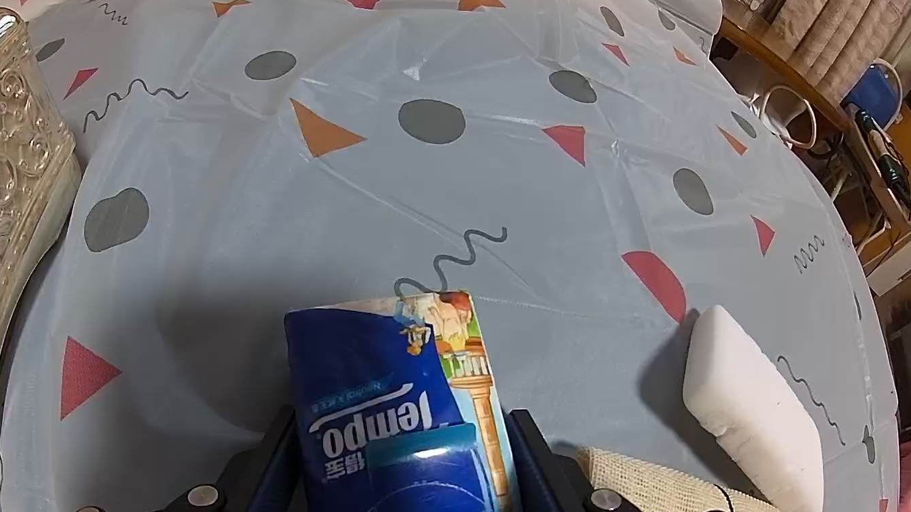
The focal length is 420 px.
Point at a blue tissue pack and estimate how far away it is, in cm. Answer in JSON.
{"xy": [411, 487], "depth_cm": 8.4}
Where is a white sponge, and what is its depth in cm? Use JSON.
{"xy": [738, 395], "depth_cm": 10.5}
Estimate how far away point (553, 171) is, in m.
0.174
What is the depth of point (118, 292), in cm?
12.4
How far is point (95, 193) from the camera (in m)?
0.139
